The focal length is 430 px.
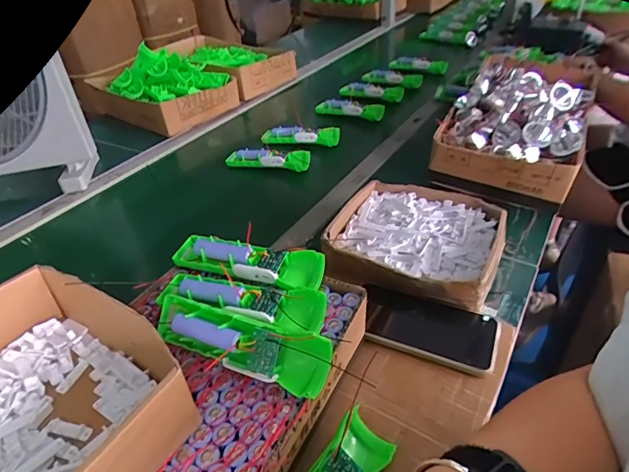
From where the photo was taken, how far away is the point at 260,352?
1.166ft

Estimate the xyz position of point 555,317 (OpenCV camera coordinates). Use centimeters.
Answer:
(66.3, 22.5, 119.1)

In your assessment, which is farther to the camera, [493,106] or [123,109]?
[123,109]

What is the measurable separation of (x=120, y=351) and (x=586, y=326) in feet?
3.021

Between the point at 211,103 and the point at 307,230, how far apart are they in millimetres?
534

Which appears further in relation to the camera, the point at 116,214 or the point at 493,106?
the point at 116,214

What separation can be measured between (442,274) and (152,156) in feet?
2.027

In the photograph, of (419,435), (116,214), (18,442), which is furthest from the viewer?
(116,214)

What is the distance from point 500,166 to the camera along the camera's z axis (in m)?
0.637

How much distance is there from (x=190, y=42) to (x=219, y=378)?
1.332 metres

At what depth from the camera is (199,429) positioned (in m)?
0.338

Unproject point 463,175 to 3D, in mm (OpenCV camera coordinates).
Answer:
(235, -95, 680)

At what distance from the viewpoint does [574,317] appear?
1.175 metres

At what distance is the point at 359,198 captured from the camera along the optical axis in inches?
25.41

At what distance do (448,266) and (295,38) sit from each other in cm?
167.6

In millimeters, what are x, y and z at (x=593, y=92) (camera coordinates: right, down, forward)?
(471, -242, 729)

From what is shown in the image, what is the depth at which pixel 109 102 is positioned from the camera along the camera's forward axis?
108.0 cm

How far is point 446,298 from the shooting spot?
1.635ft

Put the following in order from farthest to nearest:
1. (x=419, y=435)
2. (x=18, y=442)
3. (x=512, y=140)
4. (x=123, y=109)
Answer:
1. (x=123, y=109)
2. (x=512, y=140)
3. (x=419, y=435)
4. (x=18, y=442)

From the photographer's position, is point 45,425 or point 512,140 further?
point 512,140

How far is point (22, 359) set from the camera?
1.216 feet

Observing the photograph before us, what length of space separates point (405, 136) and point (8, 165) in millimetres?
768

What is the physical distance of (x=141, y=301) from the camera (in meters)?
0.448
